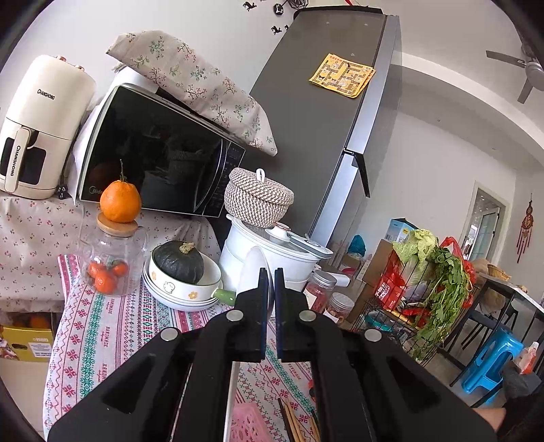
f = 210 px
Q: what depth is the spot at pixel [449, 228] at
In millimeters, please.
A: That's 2142 mm.
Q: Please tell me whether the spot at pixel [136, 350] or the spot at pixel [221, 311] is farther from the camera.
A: The spot at pixel [221, 311] is further.
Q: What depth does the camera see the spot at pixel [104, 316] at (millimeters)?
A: The spot at pixel [104, 316] sits about 226 mm away.
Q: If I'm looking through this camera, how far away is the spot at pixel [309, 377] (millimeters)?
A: It's roughly 302 mm from the lens.
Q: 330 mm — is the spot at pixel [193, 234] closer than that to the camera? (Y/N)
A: N
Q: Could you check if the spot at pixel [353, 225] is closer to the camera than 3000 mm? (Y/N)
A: Y
